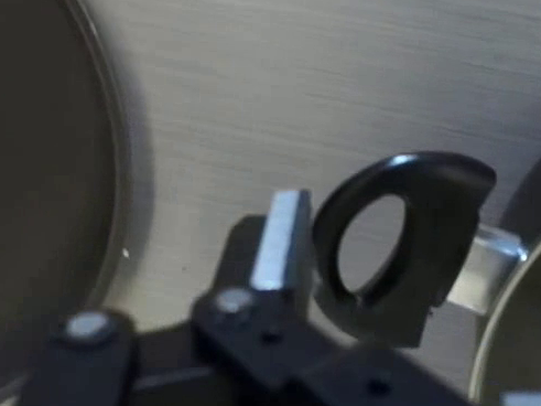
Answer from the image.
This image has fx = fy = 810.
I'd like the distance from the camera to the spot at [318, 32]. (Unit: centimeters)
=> Around 37.5 centimeters.
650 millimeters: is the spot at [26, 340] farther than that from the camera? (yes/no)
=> No
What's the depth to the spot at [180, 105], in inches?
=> Around 16.1 inches.
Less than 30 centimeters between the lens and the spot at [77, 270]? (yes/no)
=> No
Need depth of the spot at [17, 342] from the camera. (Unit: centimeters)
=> Somewhere near 46.7 centimeters.
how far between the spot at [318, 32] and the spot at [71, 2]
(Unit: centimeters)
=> Around 11.0 centimeters, point to point.
